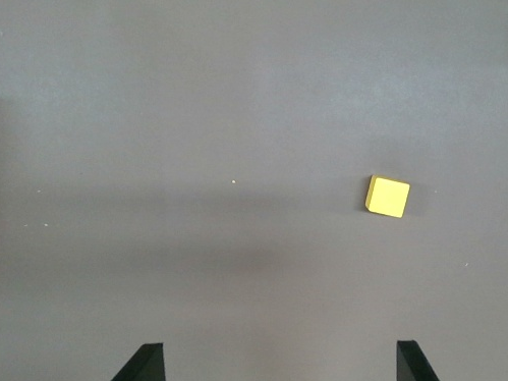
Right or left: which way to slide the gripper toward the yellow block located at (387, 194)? right
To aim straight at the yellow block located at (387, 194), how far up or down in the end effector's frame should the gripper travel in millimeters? up by 30 mm
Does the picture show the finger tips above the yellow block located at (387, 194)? no
